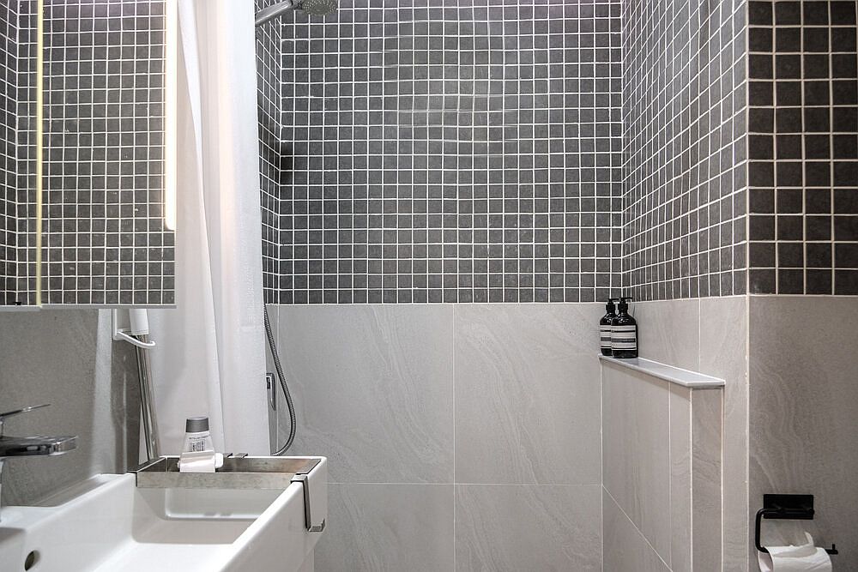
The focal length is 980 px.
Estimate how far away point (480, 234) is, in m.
3.502
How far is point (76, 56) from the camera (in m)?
2.154
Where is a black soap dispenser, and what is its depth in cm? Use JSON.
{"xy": [624, 332], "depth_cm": 321.8}
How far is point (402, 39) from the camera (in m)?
3.549
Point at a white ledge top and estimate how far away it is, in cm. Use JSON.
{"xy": [667, 372], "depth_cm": 265.8}
